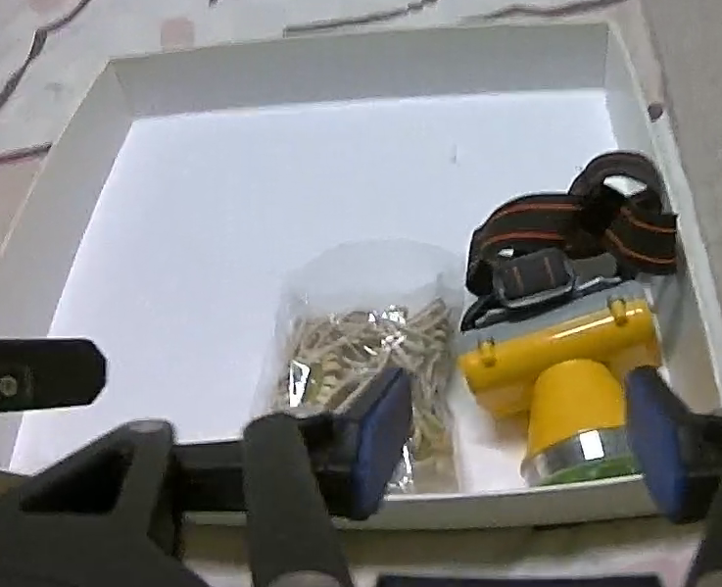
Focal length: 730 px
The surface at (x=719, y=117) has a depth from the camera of 398mm.
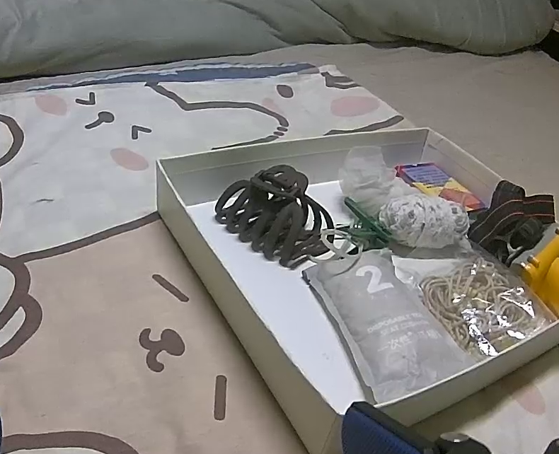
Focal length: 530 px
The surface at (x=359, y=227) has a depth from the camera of 444mm.
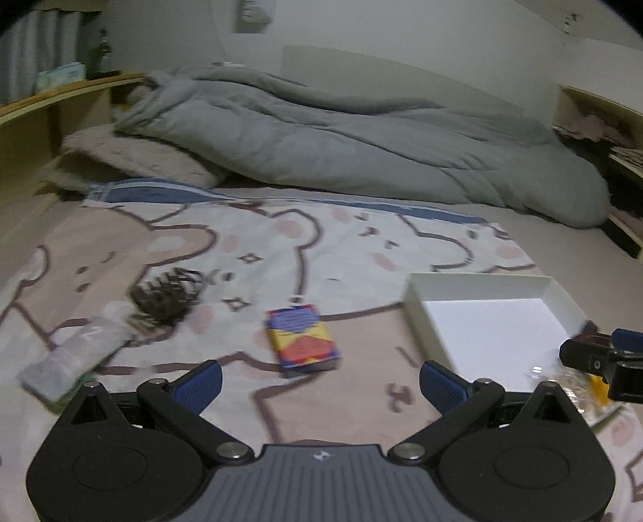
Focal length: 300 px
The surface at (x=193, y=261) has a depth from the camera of 444mm.
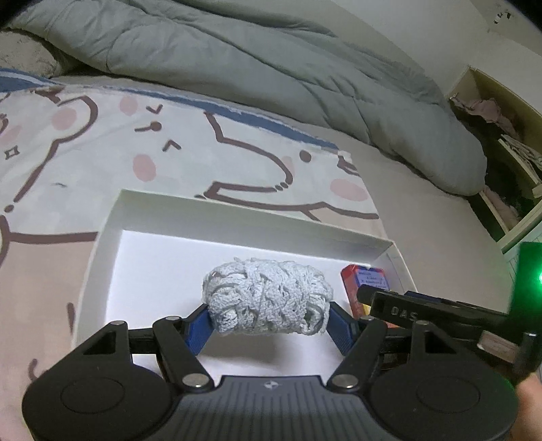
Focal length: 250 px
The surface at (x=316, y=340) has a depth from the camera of 225mm.
